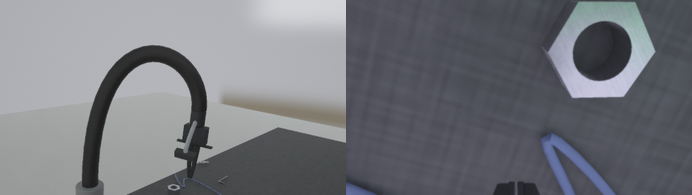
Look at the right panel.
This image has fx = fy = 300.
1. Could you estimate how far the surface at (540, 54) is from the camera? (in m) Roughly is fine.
0.14 metres.
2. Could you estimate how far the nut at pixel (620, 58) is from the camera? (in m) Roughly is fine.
0.13 metres.
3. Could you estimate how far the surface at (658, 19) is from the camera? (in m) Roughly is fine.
0.14 metres.
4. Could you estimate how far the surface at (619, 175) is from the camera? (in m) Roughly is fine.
0.16 metres.
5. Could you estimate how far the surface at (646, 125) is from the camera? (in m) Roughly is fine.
0.15 metres.
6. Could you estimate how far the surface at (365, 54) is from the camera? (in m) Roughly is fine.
0.13 metres.
